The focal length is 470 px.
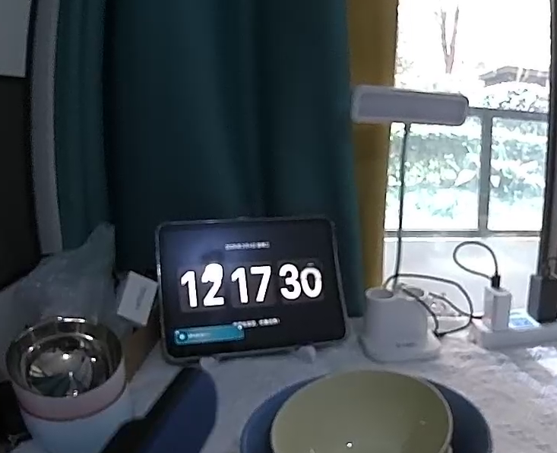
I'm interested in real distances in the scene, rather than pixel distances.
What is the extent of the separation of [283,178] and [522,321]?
1.324ft

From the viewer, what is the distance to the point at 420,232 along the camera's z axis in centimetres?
221.2

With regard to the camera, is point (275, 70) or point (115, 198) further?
point (115, 198)

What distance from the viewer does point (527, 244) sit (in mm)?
2111

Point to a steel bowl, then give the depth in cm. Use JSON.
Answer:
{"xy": [64, 363], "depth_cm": 40.0}

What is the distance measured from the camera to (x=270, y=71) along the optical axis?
0.611m

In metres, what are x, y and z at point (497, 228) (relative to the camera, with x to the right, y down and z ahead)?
(1.090, 0.004, 2.154)

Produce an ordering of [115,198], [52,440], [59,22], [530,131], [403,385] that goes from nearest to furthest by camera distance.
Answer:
[403,385], [52,440], [59,22], [115,198], [530,131]

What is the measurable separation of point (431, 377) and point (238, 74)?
0.474 metres

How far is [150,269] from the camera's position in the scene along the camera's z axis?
2.256 feet

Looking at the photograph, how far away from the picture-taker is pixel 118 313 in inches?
19.26

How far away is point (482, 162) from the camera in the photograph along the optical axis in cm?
206.2

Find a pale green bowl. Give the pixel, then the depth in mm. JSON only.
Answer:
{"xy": [359, 439], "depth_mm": 309}

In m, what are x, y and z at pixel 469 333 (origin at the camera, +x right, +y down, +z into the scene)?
(0.276, 0.158, 0.631)

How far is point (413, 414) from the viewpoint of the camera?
29.6cm

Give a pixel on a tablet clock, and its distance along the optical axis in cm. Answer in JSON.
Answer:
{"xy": [253, 287], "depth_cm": 61.3}

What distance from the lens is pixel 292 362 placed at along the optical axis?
0.580 meters

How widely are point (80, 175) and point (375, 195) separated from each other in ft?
1.390

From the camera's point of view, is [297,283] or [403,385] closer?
[403,385]

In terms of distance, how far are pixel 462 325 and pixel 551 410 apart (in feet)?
0.767
